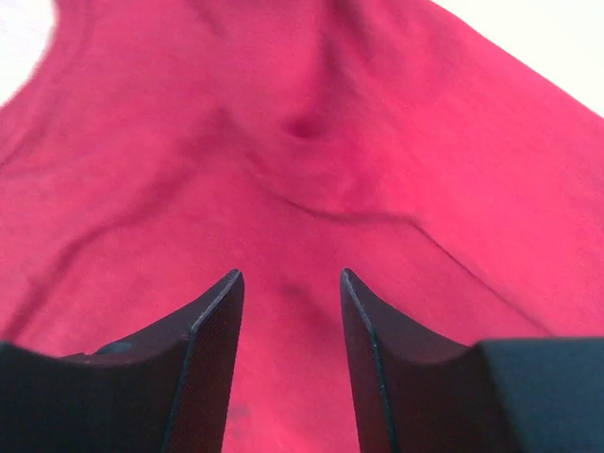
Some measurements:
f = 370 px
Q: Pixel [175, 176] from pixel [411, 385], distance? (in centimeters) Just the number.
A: 19
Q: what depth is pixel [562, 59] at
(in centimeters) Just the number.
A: 18
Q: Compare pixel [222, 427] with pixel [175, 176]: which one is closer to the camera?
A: pixel [222, 427]
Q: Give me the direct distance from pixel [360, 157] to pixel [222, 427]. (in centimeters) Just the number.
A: 14
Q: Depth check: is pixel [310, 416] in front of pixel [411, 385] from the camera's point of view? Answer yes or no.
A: no
